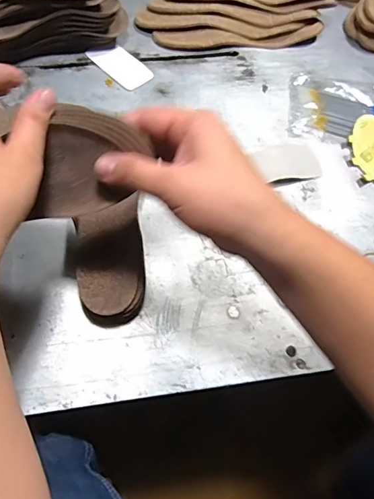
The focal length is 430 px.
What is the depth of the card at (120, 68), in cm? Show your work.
Endpoints: (91, 51), (140, 87)
True size: about 8.8 cm
Size in pixels = sqrt((140 - 91)^2 + (87 - 51)^2) = 61 px
Depth = focal length * true size / size in pixels = 430 * 8.8 / 61 = 62.0 cm
